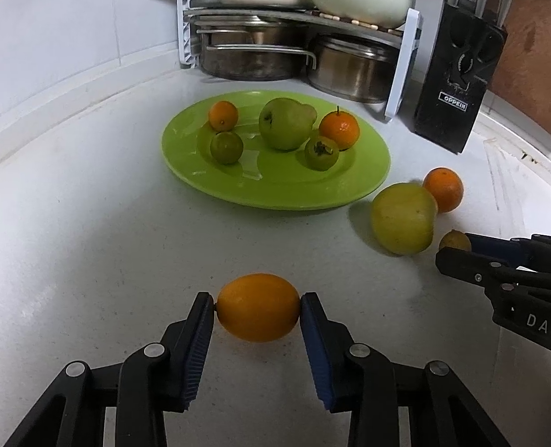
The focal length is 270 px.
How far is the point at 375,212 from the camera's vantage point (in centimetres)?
17.5

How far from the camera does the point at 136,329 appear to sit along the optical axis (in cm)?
13.2

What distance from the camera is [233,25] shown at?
0.331 metres

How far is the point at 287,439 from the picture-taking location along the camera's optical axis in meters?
0.101

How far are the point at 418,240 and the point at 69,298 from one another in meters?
0.230

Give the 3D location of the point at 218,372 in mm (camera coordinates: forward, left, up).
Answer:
(123, 28, -76)

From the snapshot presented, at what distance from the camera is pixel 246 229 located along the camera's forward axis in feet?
0.624

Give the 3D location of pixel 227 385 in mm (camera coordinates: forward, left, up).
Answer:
(118, 23, -81)

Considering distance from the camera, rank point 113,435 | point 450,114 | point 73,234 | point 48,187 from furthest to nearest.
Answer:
1. point 450,114
2. point 48,187
3. point 73,234
4. point 113,435

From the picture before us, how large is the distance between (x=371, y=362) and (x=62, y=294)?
0.594ft

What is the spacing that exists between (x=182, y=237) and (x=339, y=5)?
34.1 cm

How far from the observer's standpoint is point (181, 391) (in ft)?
0.196

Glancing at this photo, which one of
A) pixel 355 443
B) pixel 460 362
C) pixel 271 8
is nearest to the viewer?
pixel 355 443

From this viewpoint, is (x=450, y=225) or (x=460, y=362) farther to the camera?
(x=450, y=225)

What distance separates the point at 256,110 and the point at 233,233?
0.188 meters

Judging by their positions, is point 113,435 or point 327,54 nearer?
point 113,435

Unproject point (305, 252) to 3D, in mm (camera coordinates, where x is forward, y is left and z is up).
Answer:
(180, -20, -19)

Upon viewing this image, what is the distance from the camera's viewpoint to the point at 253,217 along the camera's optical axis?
7.81 inches

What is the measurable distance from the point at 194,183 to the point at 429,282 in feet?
0.600

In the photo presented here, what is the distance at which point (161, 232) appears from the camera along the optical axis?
181mm

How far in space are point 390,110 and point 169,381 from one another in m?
0.371

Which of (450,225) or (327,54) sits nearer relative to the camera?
(450,225)

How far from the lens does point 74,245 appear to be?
0.537ft
